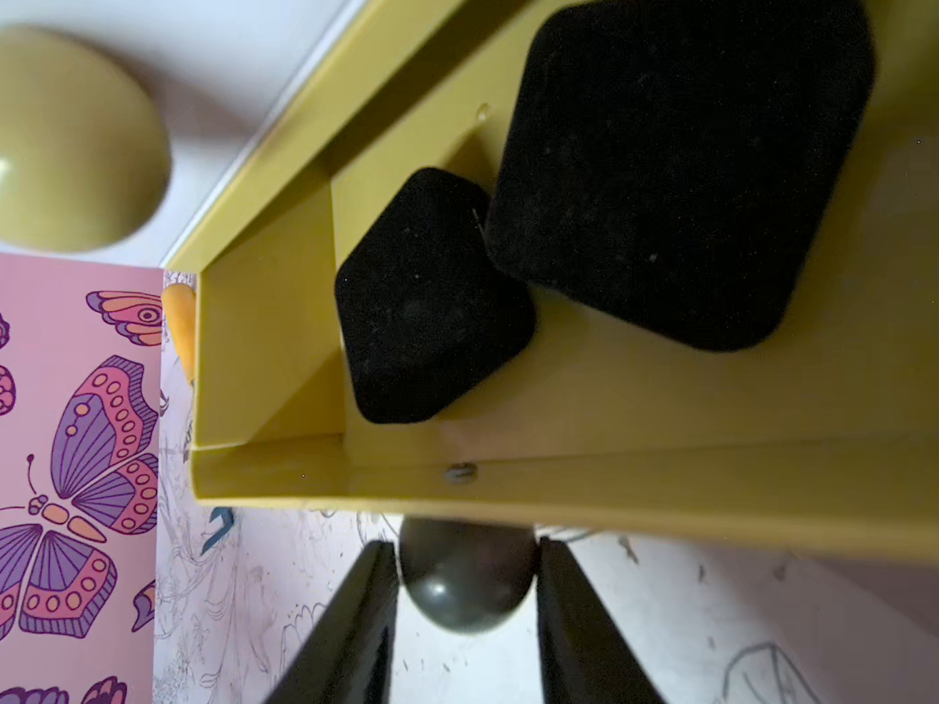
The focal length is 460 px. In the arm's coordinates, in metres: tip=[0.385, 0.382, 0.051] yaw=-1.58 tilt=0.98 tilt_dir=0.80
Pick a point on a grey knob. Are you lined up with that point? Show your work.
Grey knob: at (465, 591)
Where the gripper would land if lowered vertically: (468, 569)
Offset right in the picture ~ 0.008 m
Offset up in the picture ~ 0.000 m
Picture right, in the arm's axes = (cos(yaw), sin(yaw)) = (cos(-1.58), sin(-1.58)) = (-0.009, -1.000)
Picture up, in the arm's axes = (-sin(yaw), cos(yaw)) = (1.000, -0.009)
Move = offset right * picture right + offset up * picture up = 0.008 * (-0.009, -1.000) + 0.000 * (1.000, -0.009) = (0.000, -0.008) m
Target = tip + move = (0.385, 0.382) + (0.000, -0.008) = (0.385, 0.374) m
Distance to move = sqrt(0.000**2 + (-0.008)**2) = 0.008 m
Lined up (within 0.02 m)? 0.008 < 0.02, so yes
